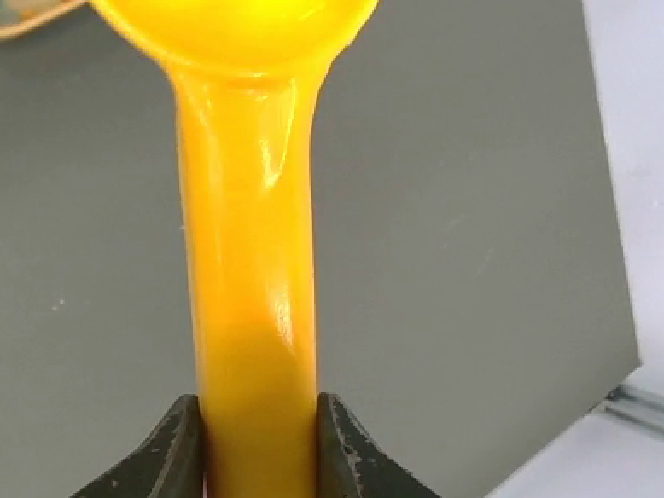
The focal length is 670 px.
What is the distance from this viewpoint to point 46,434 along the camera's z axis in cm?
37.4

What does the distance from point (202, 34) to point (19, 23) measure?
27.5cm

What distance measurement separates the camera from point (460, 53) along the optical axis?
0.50 m

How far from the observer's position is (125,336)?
39.3 cm

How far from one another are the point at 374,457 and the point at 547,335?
1.768 feet

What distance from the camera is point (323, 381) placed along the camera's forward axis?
1.570 ft

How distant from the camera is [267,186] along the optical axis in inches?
4.37

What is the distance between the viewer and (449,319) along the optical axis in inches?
21.18

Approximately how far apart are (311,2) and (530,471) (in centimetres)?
62.2

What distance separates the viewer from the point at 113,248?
383 millimetres

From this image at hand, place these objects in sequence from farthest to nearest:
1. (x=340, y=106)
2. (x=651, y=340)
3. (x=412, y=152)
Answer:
1. (x=651, y=340)
2. (x=412, y=152)
3. (x=340, y=106)

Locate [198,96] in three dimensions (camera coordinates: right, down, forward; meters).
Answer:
(-0.021, -0.024, 0.105)

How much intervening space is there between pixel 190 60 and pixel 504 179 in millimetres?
474

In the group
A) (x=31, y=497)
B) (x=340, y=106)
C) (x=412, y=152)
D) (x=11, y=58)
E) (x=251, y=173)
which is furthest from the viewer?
(x=412, y=152)

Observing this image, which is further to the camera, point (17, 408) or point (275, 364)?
point (17, 408)

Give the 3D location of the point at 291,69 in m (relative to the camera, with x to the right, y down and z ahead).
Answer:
(-0.006, -0.027, 0.105)

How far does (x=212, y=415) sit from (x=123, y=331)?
294 millimetres

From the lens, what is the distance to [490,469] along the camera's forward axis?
23.38 inches

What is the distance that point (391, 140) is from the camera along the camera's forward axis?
0.48 metres

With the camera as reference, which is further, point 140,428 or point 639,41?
point 639,41

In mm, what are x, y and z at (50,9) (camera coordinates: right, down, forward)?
(-139, -118, 331)

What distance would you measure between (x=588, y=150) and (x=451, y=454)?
11.19 inches

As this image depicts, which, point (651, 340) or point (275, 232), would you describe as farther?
point (651, 340)
